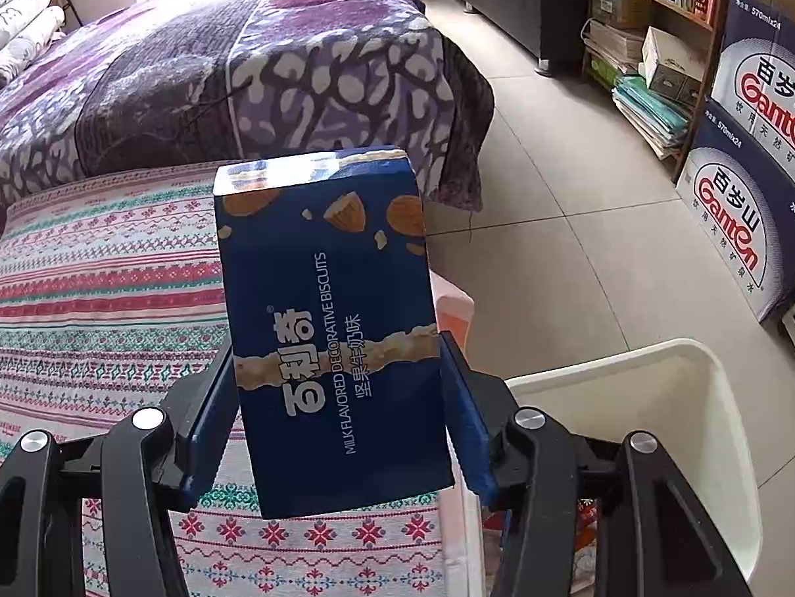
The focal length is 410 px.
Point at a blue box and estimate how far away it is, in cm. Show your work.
Position in the image: (321, 237)
Endpoints: (232, 344), (435, 318)
Size in the image = √((435 - 232)² + (344 - 318)²) = 205 px
Physical size ≈ 5.2 cm
Distance = focal length × physical size / size in the image = 410 × 5.2 / 205 = 10.4 cm
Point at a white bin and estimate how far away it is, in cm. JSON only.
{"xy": [669, 388], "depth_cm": 24.2}
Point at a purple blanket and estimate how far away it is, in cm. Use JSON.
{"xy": [329, 58], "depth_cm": 47.0}
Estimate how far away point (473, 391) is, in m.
0.09
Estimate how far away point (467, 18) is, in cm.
150.4
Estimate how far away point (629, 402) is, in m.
0.26
